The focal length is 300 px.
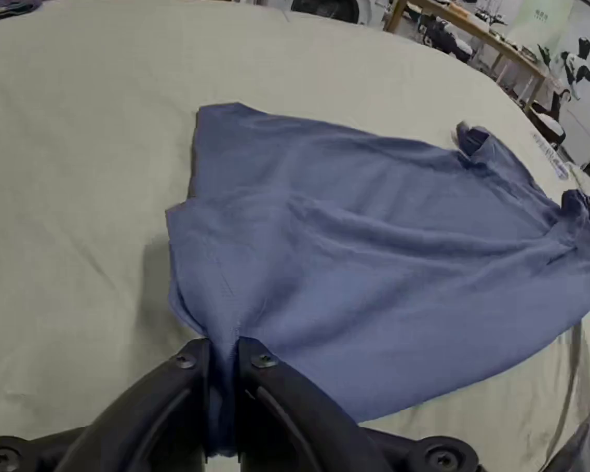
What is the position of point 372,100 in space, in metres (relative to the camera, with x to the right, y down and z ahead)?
(0.145, -0.228, 0.476)

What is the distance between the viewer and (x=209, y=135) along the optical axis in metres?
0.29

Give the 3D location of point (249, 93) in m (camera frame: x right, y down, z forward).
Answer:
(-0.056, -0.197, 0.376)

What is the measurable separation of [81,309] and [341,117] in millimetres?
399

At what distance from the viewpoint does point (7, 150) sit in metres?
0.20

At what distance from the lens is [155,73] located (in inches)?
13.57

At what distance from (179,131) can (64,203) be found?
0.15 m

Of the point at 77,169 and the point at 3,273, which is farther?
the point at 77,169

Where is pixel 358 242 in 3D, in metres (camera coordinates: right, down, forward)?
(0.052, 0.006, 0.240)

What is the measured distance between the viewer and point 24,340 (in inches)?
5.45

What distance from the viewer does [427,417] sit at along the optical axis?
0.22 metres

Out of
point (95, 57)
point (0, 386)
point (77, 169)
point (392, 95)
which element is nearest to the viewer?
point (0, 386)

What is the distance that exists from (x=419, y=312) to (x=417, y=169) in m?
0.22

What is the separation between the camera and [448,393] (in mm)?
236

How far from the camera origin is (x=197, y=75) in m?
0.37

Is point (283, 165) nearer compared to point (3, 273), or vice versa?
point (3, 273)

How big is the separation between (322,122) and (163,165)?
210 millimetres

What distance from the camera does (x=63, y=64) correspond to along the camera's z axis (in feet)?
0.99

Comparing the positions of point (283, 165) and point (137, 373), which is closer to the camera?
point (137, 373)

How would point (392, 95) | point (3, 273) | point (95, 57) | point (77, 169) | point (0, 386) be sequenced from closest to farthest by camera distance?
point (0, 386)
point (3, 273)
point (77, 169)
point (95, 57)
point (392, 95)

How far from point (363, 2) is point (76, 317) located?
64.20 inches

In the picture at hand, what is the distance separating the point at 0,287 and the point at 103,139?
0.608 feet

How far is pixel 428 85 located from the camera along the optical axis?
636 millimetres
